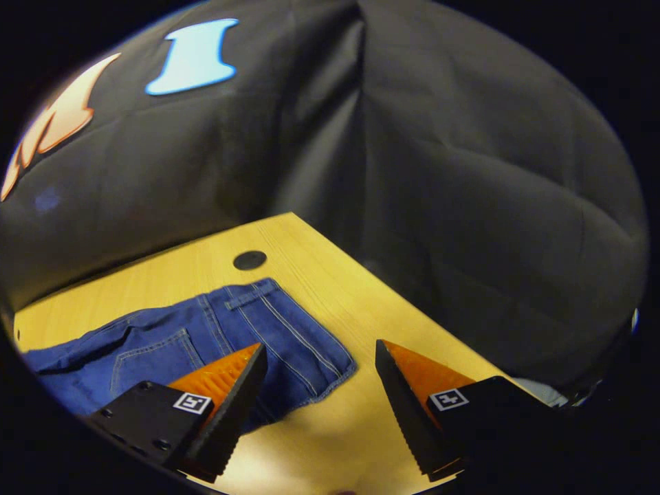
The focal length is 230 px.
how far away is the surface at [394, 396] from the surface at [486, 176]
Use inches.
Best guess: 21.2 in.
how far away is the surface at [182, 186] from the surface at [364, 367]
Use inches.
Best guess: 16.2 in.
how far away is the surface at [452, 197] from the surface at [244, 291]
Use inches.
Best guess: 20.6 in.
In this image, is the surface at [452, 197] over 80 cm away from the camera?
no
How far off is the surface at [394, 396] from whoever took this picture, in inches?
Maybe 3.3 in.
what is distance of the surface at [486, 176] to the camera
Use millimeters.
It's 397 mm away.
